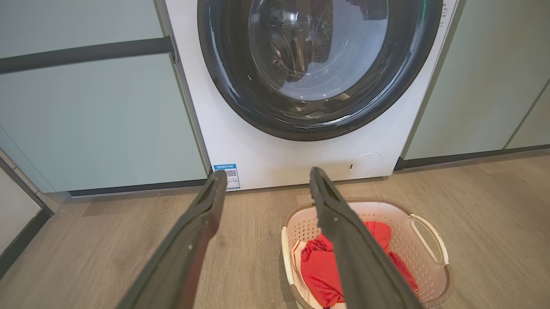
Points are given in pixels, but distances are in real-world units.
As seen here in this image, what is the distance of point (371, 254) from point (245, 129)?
523mm

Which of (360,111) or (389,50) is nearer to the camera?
(389,50)

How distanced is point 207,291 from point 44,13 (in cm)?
68.0

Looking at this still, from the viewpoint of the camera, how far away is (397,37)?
0.447 meters

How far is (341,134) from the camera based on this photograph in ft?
1.821

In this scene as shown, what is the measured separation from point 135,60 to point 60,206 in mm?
677

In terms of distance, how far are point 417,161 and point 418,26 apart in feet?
1.557

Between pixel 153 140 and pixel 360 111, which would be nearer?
pixel 360 111

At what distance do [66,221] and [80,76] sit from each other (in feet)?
1.757

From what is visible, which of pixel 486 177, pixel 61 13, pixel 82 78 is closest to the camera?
pixel 61 13

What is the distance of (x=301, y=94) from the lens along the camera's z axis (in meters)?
0.530

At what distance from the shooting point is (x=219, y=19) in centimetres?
39.5

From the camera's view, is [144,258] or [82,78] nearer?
[82,78]

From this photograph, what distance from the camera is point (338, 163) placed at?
67.1 centimetres

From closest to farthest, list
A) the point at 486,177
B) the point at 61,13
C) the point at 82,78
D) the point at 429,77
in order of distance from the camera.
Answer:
the point at 61,13 → the point at 82,78 → the point at 429,77 → the point at 486,177

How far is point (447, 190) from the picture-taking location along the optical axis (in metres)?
0.712

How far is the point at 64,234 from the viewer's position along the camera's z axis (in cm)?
63.9

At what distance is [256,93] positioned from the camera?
0.500 metres

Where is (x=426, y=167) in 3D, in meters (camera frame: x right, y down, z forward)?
(0.595, 0.076, 0.815)

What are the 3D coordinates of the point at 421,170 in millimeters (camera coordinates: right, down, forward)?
(565, 84, 801)

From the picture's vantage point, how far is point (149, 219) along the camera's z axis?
2.197 ft

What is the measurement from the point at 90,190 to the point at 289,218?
68.0 centimetres

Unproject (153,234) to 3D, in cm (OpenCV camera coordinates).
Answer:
(-36.1, 26.0, 62.6)
